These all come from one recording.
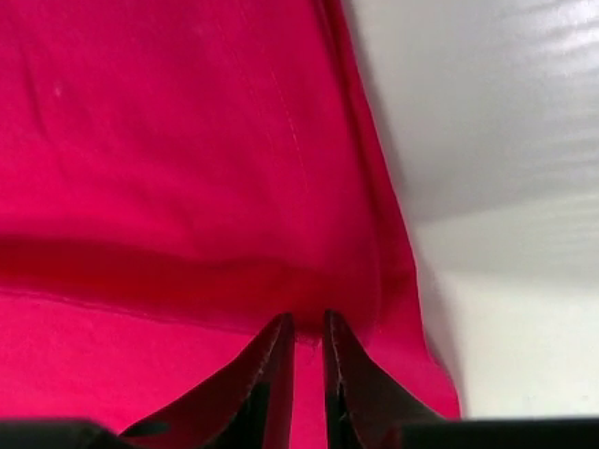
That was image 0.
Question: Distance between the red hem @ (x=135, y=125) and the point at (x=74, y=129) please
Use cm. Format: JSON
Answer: {"estimate_cm": 1.9}

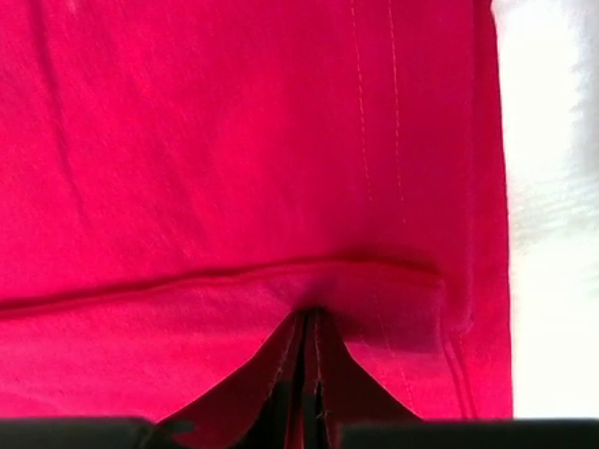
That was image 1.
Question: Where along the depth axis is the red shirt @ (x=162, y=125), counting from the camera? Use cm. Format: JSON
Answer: {"estimate_cm": 12.5}

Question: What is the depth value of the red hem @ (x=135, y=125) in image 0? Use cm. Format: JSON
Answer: {"estimate_cm": 14.8}

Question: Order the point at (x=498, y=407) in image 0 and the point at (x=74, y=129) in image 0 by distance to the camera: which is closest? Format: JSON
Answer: {"estimate": "point at (x=74, y=129) in image 0"}

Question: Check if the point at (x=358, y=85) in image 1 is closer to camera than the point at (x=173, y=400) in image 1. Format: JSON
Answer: {"estimate": true}

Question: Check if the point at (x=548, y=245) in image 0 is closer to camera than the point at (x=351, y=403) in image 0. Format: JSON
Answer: {"estimate": false}

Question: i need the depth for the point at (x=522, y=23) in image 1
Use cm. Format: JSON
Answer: {"estimate_cm": 10.5}

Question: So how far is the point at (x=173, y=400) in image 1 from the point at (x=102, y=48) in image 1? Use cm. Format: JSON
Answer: {"estimate_cm": 10.9}

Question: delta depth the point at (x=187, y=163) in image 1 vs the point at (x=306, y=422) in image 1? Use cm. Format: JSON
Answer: {"estimate_cm": 5.5}

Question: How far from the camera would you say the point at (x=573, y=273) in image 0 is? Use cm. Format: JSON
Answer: {"estimate_cm": 15.1}

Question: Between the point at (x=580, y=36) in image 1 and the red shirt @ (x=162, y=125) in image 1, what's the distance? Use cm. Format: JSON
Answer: {"estimate_cm": 9.0}

